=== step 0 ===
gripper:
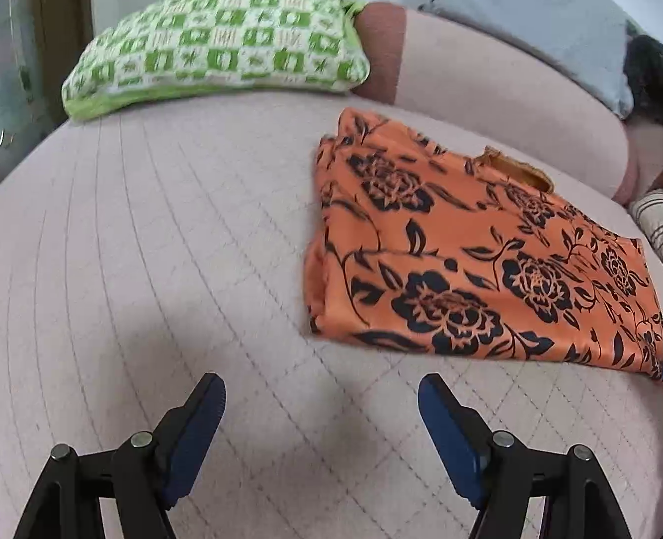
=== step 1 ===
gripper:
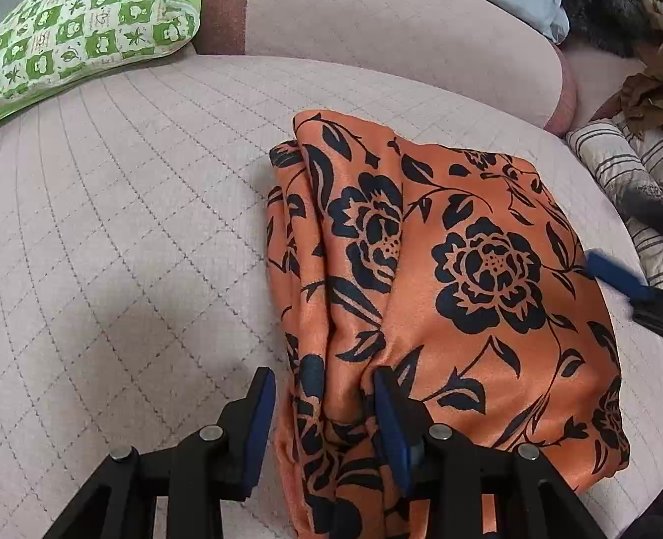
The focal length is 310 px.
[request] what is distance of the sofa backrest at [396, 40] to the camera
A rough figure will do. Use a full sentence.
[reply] The sofa backrest at [396, 40] is at a depth of 0.41 metres.
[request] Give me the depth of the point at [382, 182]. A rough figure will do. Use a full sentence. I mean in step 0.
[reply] The point at [382, 182] appears at a camera distance of 0.25 metres.
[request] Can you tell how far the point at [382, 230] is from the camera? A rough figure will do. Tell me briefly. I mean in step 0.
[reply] The depth at the point at [382, 230] is 0.22 metres.
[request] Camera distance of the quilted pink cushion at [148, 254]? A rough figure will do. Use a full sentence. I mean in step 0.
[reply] The distance between the lens and the quilted pink cushion at [148, 254] is 0.20 metres.
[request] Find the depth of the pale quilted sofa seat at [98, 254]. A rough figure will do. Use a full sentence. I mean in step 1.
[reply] The range from the camera to the pale quilted sofa seat at [98, 254] is 0.16 metres.
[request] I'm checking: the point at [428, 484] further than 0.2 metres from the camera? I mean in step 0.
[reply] nope
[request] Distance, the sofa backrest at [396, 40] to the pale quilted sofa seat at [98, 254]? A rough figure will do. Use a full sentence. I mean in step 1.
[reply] Between the sofa backrest at [396, 40] and the pale quilted sofa seat at [98, 254], the distance is 0.53 metres.
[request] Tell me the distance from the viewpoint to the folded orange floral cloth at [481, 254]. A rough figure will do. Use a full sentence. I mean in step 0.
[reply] The distance between the camera and the folded orange floral cloth at [481, 254] comes out to 0.22 metres.
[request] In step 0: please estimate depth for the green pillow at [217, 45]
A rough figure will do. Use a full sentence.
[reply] The estimated depth of the green pillow at [217, 45] from the camera is 0.34 metres.
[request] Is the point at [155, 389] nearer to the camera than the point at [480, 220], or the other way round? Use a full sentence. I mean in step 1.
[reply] Between the point at [480, 220] and the point at [155, 389], the one more in the foreground is the point at [155, 389].
